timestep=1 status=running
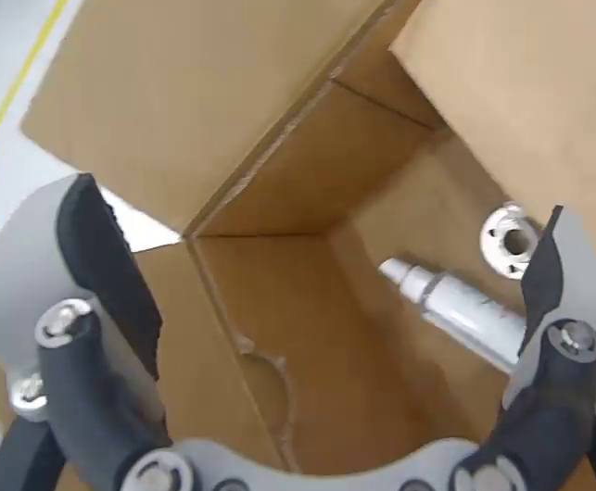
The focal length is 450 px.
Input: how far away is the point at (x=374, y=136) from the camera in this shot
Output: The point at (x=374, y=136) appears at a camera distance of 318mm.
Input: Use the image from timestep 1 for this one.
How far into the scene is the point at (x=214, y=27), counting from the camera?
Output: The photo places the point at (x=214, y=27) at a depth of 241mm.
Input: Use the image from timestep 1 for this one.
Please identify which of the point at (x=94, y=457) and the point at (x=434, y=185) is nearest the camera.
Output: Between the point at (x=94, y=457) and the point at (x=434, y=185), the one that comes first in depth is the point at (x=94, y=457).
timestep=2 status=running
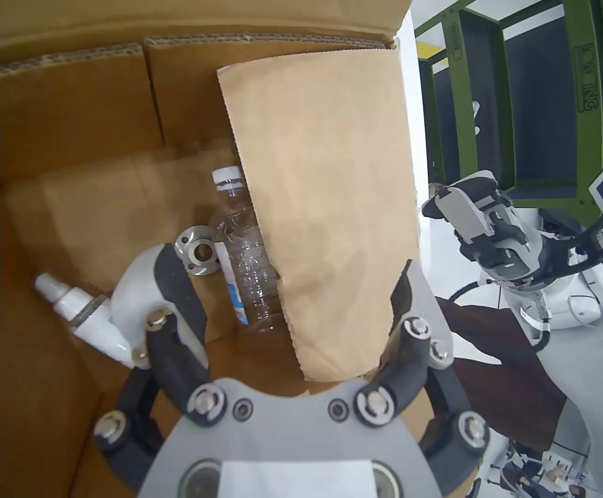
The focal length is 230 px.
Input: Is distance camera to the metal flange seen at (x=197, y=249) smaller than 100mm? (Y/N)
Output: N
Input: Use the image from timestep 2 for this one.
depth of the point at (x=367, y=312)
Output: The depth of the point at (x=367, y=312) is 175mm.
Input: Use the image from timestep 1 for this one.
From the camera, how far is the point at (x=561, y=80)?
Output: The depth at the point at (x=561, y=80) is 175mm.
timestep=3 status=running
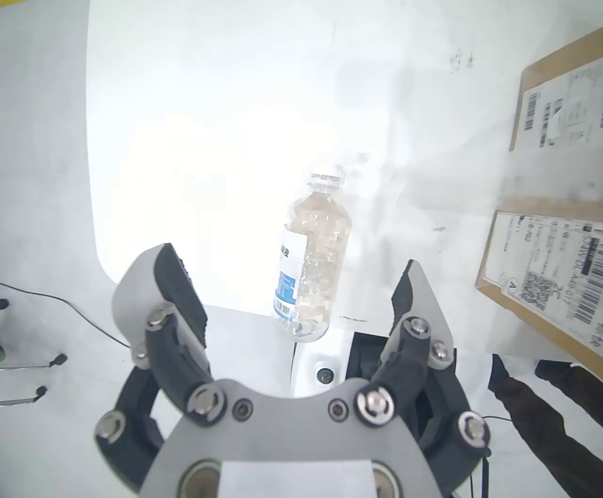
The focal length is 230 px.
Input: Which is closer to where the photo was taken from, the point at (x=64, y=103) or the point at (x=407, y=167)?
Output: Checking the point at (x=64, y=103) against the point at (x=407, y=167), the one with less depth is the point at (x=407, y=167).
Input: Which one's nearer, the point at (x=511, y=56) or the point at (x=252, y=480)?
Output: Depth-wise, of the point at (x=511, y=56) and the point at (x=252, y=480), the nearer is the point at (x=252, y=480).
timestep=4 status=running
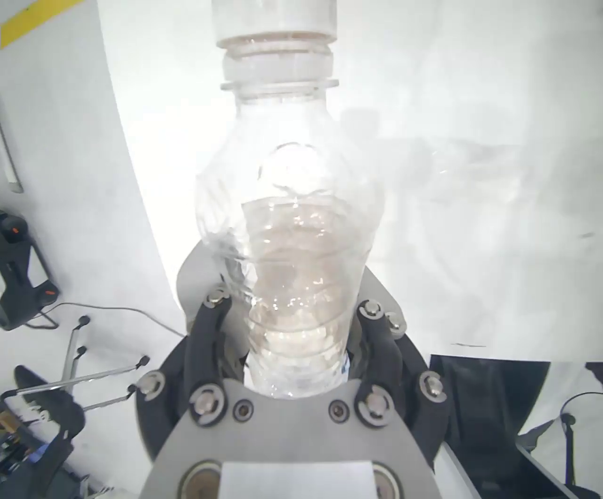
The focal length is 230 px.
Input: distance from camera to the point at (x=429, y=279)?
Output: From the lens, the point at (x=429, y=279) is about 216mm away.
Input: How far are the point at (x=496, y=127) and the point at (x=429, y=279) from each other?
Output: The direct distance between the point at (x=496, y=127) and the point at (x=429, y=279) works out to 135mm.
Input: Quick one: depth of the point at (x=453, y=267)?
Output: The point at (x=453, y=267) is at a depth of 207mm.
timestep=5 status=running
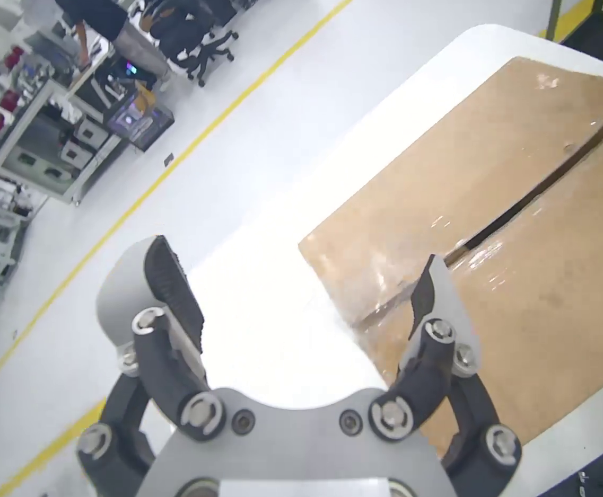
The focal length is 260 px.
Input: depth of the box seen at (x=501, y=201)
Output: Relative to the camera, the box seen at (x=501, y=201) sits at a depth of 205mm.
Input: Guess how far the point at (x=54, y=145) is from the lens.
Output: The range from the camera to the point at (x=54, y=145) is 2624mm.
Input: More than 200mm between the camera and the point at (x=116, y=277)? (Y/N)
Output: N
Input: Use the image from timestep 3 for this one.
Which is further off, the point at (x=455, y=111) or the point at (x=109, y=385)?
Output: Ranking the point at (x=455, y=111) and the point at (x=109, y=385) by depth, the farther comes out as the point at (x=109, y=385).
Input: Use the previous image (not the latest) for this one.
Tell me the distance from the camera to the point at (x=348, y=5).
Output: Relative to the camera, the point at (x=348, y=5) sits at a depth of 148mm.
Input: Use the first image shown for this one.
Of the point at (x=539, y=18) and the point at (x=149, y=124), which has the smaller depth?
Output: Between the point at (x=539, y=18) and the point at (x=149, y=124), the one more in the foreground is the point at (x=539, y=18).
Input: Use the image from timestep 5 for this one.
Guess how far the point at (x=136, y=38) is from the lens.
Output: Relative to the camera, the point at (x=136, y=38) sits at a depth of 2406mm.
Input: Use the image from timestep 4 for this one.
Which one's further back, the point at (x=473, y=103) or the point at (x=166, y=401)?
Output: Between the point at (x=473, y=103) and the point at (x=166, y=401), the one lying at greater depth is the point at (x=473, y=103).
